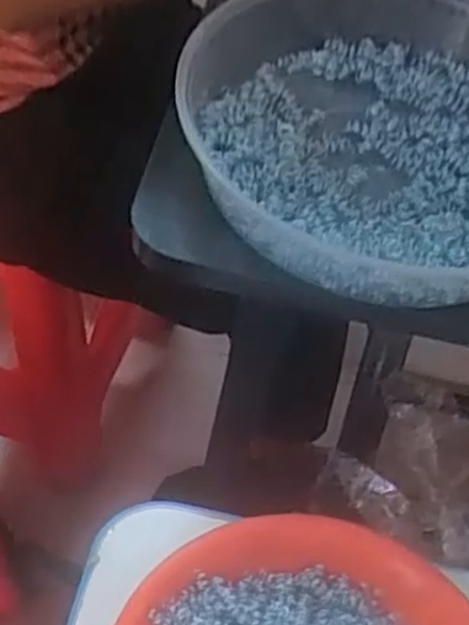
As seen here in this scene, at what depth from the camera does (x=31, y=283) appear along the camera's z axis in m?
1.010

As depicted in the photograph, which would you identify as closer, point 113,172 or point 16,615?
point 113,172

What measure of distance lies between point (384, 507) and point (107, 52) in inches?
18.18

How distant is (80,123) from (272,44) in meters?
0.241

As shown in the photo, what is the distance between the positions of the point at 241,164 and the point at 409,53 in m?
0.163

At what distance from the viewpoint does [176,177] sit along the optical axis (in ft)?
1.365

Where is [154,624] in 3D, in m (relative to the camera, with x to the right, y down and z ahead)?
(-0.038, 0.149, 0.347)

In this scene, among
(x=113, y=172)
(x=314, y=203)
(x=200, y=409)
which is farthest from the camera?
(x=200, y=409)

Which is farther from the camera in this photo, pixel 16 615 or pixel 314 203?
pixel 16 615

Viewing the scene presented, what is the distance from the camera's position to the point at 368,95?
500mm

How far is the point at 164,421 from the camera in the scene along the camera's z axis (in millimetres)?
1288

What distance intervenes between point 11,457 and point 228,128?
753 mm

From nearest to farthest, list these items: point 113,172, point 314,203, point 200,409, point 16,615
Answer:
point 314,203 < point 113,172 < point 16,615 < point 200,409

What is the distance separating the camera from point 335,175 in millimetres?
445

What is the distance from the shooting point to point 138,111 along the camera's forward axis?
0.675 meters

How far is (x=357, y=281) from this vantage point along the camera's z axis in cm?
38.3

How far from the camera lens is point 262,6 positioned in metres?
0.488

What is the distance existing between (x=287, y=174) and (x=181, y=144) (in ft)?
0.191

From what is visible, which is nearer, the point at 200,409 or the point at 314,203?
the point at 314,203

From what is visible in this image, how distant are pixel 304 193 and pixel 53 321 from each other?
26.84 inches

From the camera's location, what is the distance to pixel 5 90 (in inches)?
26.64

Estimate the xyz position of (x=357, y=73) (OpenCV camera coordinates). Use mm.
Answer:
(72, -138, 511)

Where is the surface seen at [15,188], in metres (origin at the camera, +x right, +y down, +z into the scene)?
(-0.190, -0.102, 0.690)
